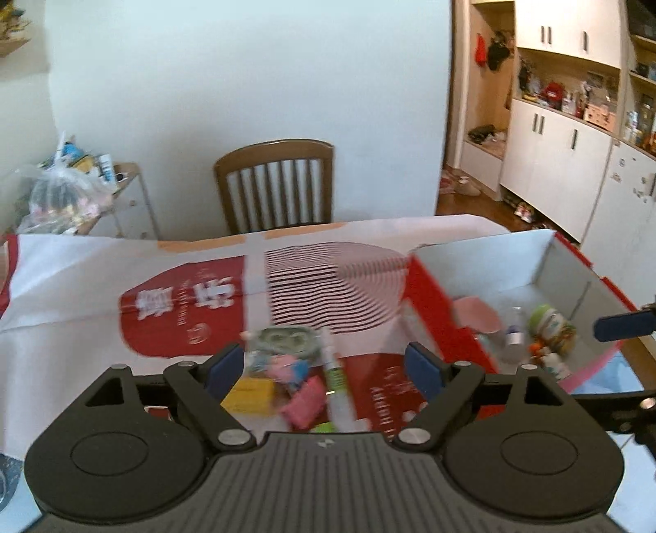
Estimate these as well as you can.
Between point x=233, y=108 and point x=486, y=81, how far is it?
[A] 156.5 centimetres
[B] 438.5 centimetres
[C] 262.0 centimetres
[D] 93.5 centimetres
C

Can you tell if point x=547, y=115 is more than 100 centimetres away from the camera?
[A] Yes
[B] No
A

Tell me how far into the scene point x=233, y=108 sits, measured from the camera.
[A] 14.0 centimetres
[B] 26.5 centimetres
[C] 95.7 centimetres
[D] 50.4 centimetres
C

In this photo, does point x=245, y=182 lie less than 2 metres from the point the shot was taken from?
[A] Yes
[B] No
A

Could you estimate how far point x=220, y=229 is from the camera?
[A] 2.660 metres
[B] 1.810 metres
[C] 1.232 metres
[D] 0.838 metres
C

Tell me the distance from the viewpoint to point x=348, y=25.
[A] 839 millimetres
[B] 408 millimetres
A

